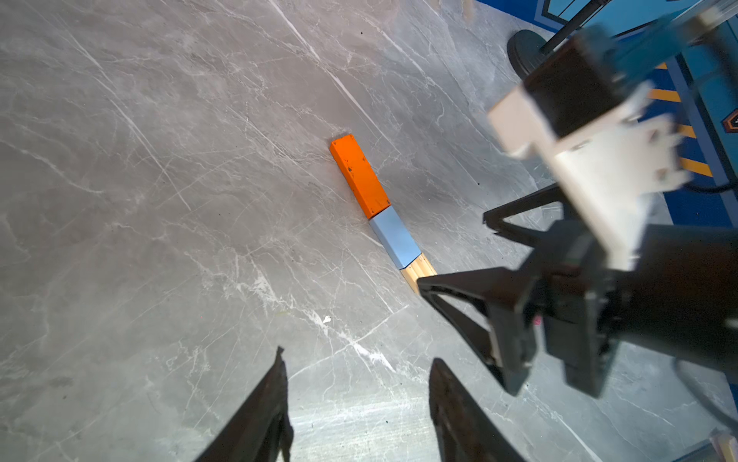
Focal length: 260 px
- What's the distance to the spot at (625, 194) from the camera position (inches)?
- 4.8 inches
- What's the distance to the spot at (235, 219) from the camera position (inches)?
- 9.6 inches
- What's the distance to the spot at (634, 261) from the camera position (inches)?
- 5.0 inches
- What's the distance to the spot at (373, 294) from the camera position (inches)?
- 10.7 inches
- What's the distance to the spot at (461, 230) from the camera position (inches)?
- 13.1 inches
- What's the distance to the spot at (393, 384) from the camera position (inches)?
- 10.1 inches
